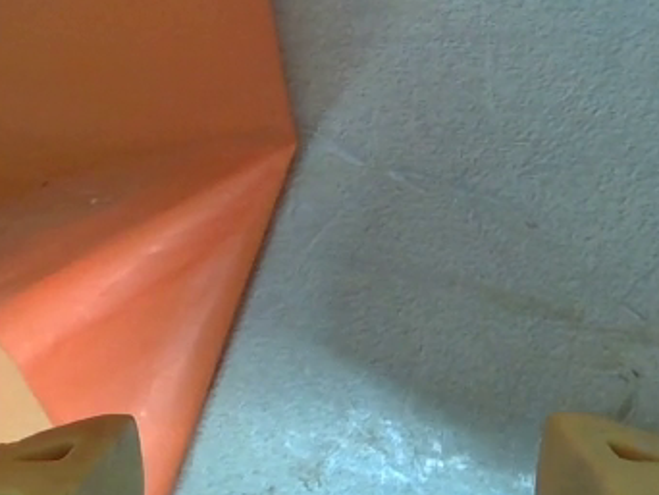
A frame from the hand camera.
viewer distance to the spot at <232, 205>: 0.109 meters.
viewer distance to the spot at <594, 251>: 0.090 meters.
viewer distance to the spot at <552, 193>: 0.091 meters.
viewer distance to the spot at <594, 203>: 0.089 meters.
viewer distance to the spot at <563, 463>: 0.087 meters.
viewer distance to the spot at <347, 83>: 0.101 meters.
